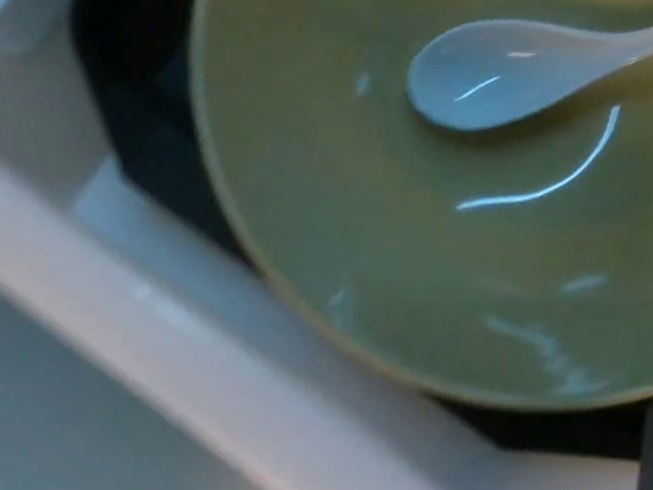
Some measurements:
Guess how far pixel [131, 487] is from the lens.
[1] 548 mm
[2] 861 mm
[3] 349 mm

3

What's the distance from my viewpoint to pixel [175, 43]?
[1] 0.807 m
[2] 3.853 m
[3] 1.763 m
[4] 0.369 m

4

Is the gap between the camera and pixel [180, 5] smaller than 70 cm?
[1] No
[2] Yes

2

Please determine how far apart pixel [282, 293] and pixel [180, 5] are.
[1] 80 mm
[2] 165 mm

2

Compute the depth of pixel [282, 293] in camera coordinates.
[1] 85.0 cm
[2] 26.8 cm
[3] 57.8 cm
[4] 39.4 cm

2

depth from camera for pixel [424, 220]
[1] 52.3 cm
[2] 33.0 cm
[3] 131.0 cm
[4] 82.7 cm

2

